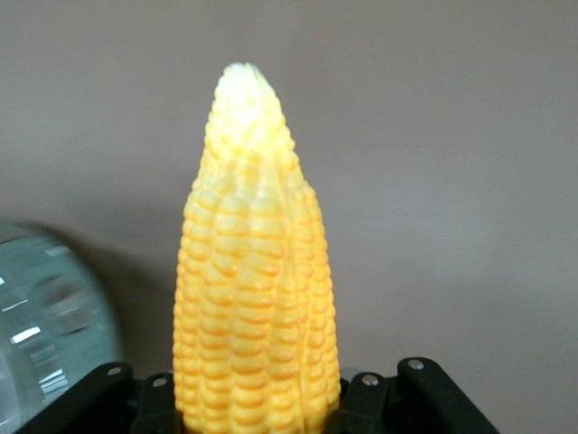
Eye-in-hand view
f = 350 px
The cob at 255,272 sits 84 mm from the camera.
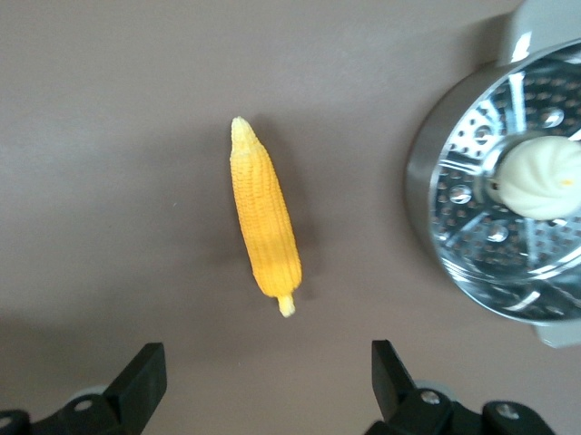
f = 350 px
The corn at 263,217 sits 339 mm from the camera.
